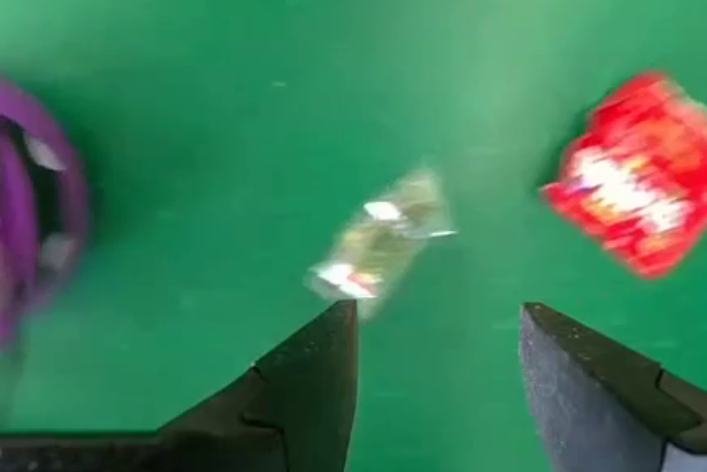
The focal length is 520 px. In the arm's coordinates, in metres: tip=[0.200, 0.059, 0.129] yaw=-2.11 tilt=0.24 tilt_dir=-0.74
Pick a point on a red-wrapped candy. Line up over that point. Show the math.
Red-wrapped candy: at (648, 175)
Where the gripper would land: (404, 244)
Offset right in the image ~ 0.111 m
Offset up in the image ~ 0.029 m
Image right, in the arm's axes = (cos(yaw), sin(yaw)) = (cos(-2.11), sin(-2.11)) = (-0.513, -0.858)
Image up, in the arm's axes = (-sin(yaw), cos(yaw)) = (0.858, -0.513)
Move = offset right * image right + offset up * image up = 0.111 * (-0.513, -0.858) + 0.029 * (0.858, -0.513) = (-0.032, -0.110) m
New position = tip + move = (0.200, 0.059) + (-0.032, -0.110) = (0.168, -0.051) m
Distance to move = sqrt((-0.032)**2 + (-0.110)**2) = 0.115 m
Lined up to begin with (within 0.02 m)? 0.115 >= 0.02, so no
